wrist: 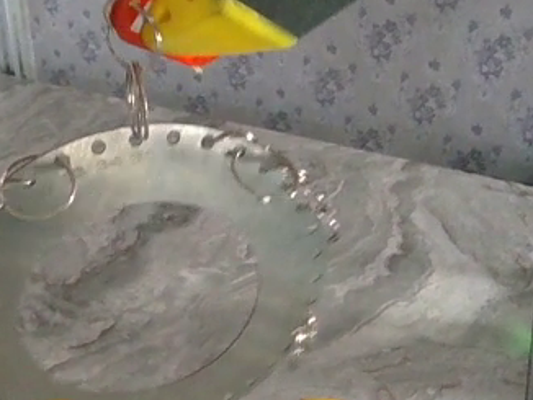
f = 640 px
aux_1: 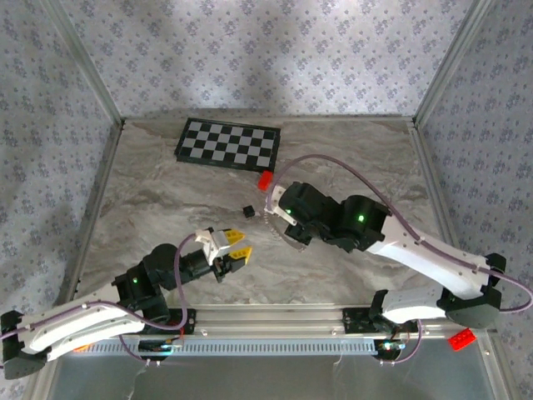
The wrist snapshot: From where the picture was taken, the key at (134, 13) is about 16.9 centimeters away.
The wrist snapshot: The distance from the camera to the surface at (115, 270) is 50.9 centimeters.
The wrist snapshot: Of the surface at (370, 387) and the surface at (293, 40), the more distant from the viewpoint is the surface at (370, 387).
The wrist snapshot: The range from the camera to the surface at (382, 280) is 52.6 centimeters.
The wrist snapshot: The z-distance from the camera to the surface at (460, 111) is 74.9 centimeters.
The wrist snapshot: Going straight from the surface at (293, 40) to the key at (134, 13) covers 4.3 centimeters.
